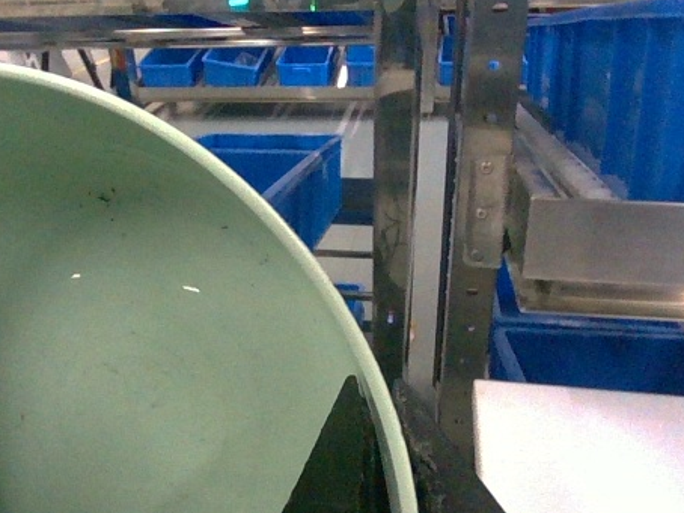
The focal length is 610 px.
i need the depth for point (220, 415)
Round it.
Point (220, 415) sits 0.11 metres from the camera.
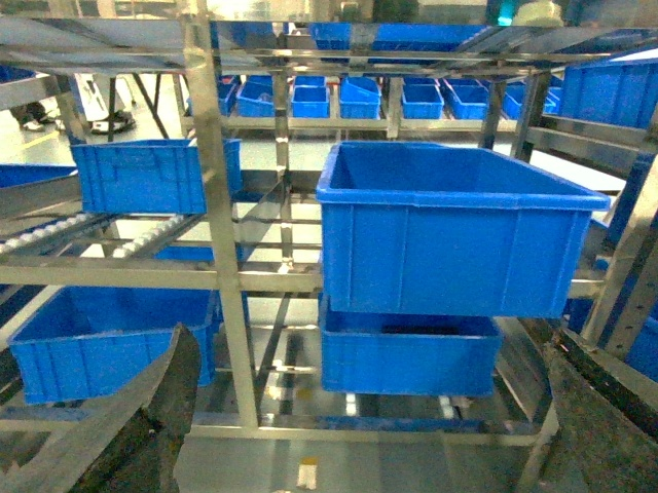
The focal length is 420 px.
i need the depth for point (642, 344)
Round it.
Point (642, 344) sits 0.91 metres from the camera.
